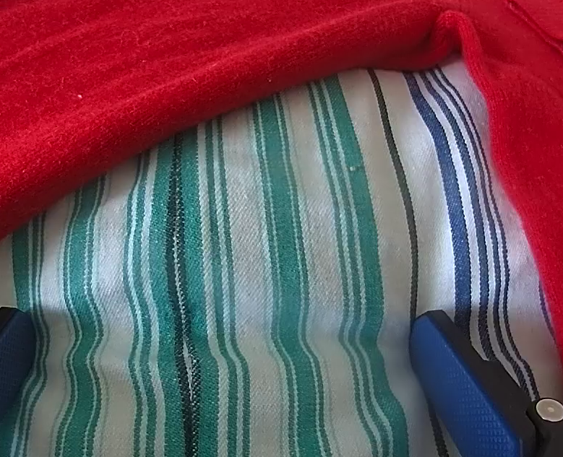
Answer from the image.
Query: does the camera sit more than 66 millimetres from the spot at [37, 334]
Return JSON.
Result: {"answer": true}
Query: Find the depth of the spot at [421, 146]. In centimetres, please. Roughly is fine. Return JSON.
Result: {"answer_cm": 11}
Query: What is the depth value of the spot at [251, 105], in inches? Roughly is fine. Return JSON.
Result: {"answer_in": 5}
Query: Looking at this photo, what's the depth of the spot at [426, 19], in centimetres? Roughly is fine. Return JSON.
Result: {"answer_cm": 13}
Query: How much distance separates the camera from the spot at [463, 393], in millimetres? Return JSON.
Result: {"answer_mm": 75}
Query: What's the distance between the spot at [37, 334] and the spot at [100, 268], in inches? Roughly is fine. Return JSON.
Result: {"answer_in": 1}
